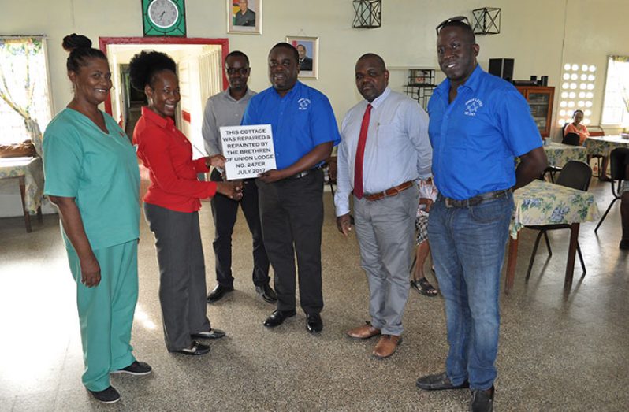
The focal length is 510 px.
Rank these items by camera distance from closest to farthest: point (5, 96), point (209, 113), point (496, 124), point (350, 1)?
point (496, 124)
point (209, 113)
point (5, 96)
point (350, 1)

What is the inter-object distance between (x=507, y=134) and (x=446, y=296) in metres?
0.84

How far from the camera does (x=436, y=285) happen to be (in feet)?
13.4

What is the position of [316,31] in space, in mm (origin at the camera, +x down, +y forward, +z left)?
(-2538, 7383, -29)

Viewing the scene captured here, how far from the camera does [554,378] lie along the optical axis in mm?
2707

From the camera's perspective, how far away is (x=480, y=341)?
7.41 feet

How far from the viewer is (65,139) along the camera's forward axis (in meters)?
2.16

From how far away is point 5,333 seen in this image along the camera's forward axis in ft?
10.6

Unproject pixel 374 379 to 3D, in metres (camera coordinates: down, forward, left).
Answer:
(0.92, 2.70, -0.32)

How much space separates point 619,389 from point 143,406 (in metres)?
2.41

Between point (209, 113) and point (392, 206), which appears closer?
point (392, 206)

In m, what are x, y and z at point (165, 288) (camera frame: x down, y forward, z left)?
(0.46, 2.83, 0.83)

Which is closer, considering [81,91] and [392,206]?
[81,91]

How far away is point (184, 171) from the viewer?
2729 mm

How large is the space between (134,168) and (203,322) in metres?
1.11

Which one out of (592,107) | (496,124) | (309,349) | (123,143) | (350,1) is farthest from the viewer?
(592,107)

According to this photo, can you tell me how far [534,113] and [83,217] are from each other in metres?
8.46

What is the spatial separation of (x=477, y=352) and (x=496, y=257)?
0.46m

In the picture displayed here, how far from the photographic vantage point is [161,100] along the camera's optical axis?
8.55 feet

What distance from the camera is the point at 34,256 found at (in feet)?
15.8

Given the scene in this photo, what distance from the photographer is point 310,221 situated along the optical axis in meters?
3.08

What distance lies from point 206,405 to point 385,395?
2.94ft

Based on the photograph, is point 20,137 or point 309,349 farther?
point 20,137
